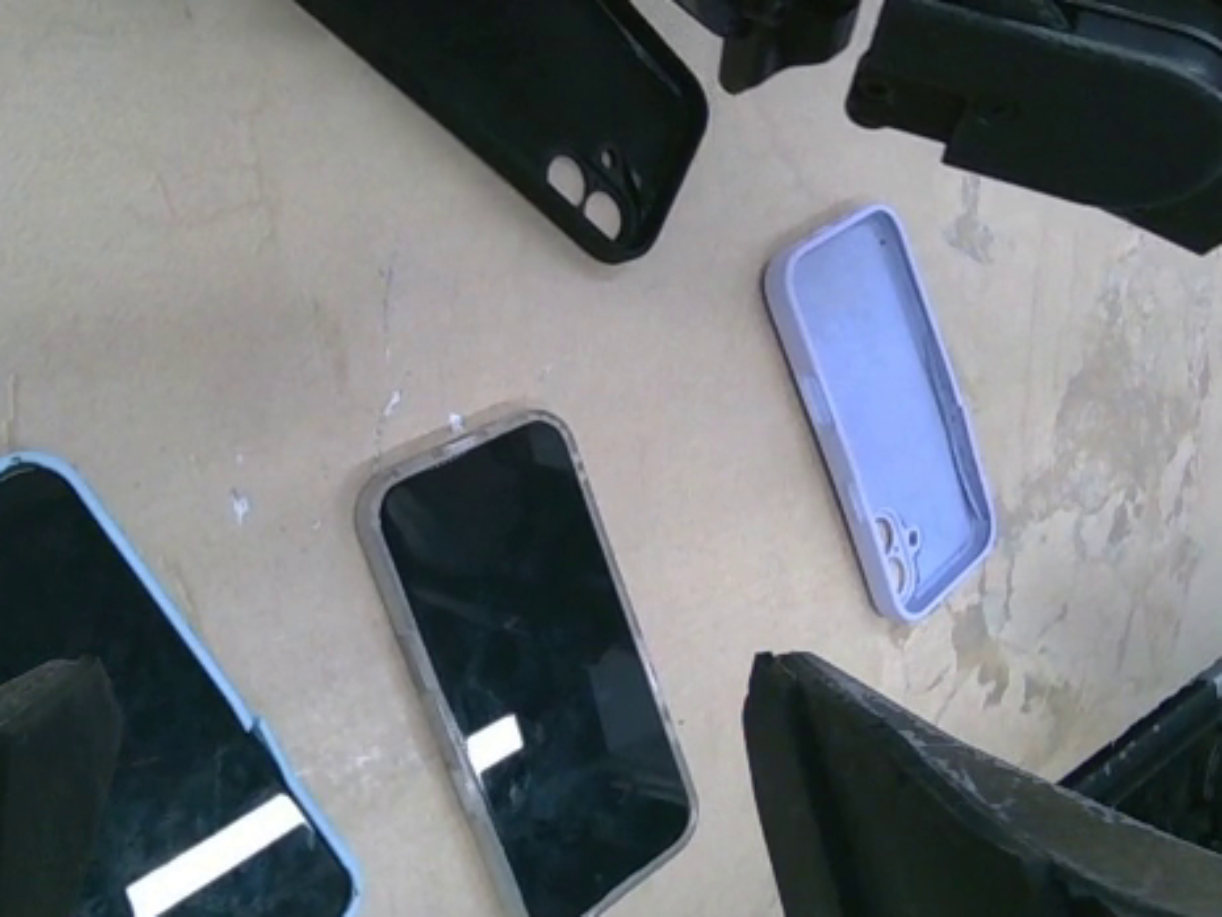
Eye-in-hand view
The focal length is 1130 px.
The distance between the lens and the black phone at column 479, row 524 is 33 centimeters.
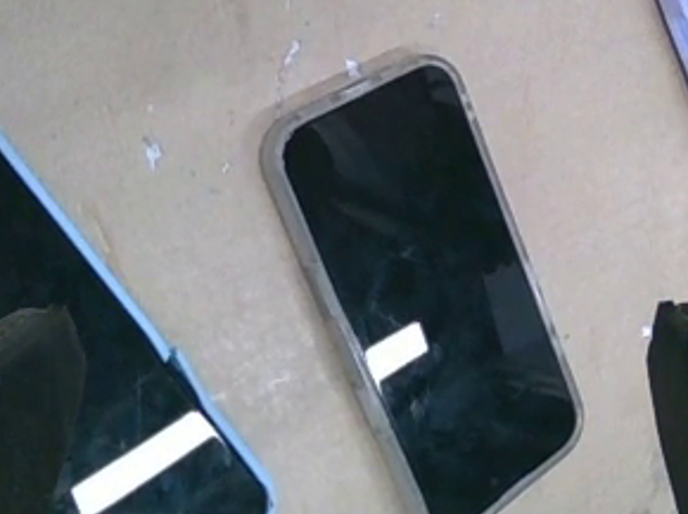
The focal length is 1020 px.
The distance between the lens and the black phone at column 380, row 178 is 32 centimeters.
